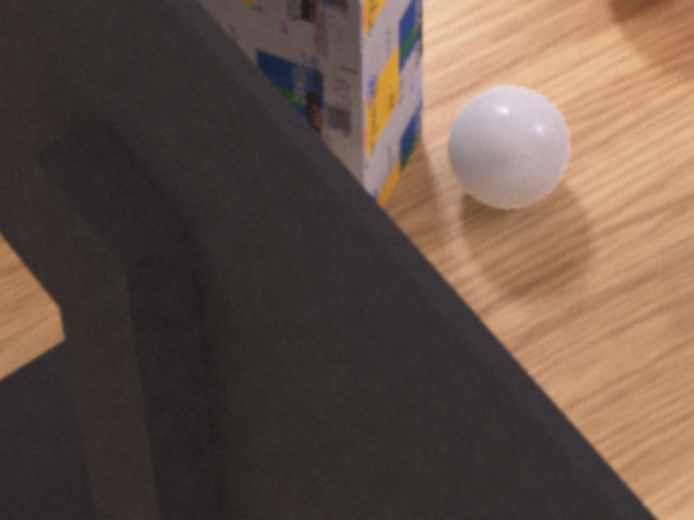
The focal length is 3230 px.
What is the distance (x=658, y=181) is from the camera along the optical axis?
1387 mm

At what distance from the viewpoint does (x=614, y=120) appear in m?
1.404

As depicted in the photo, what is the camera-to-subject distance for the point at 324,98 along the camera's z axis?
1296mm

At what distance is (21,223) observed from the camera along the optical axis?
4.082 ft

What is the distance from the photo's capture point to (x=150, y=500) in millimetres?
1185

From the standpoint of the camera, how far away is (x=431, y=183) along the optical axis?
1388mm

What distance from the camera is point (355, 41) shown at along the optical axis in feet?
4.109
